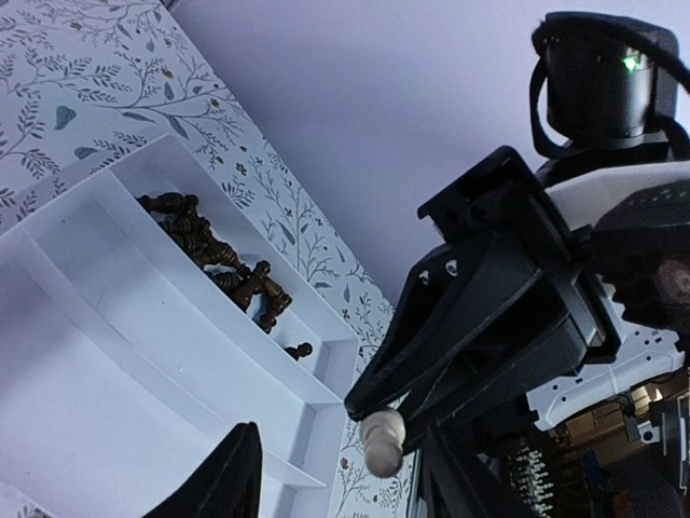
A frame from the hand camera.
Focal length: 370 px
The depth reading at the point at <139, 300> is 8.8 inches.
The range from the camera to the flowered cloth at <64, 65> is 9.3 inches.
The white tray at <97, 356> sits 7.1 inches from the camera.
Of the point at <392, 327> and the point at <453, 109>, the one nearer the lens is the point at <392, 327>.
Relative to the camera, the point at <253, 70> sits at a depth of 19.6 inches.
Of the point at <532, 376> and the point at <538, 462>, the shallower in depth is the point at <532, 376>.
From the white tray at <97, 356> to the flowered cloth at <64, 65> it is 10.3 inches.
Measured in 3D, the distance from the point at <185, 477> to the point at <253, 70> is 20.5 inches.
